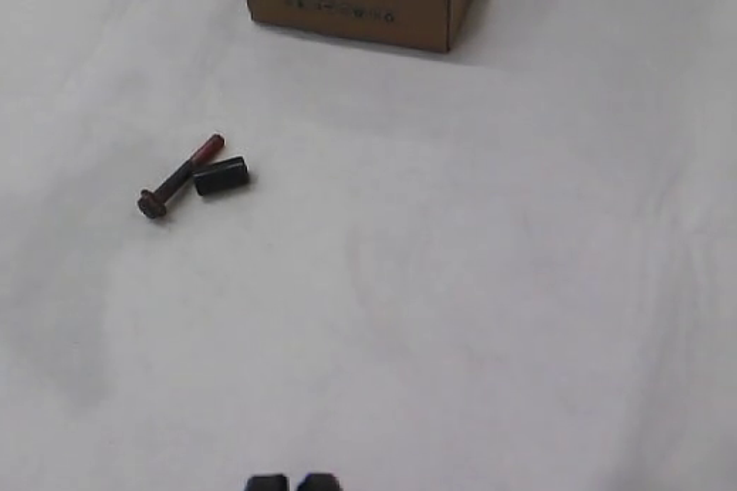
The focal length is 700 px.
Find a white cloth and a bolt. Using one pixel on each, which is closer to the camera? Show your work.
White cloth: pixel (460, 305), depth: about 39.5 cm
Bolt: pixel (151, 205), depth: about 44.9 cm
Comparison: 39.5 < 44.9
Closer to the camera: white cloth
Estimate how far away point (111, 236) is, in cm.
45.9
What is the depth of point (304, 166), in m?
0.457
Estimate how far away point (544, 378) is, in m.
0.369
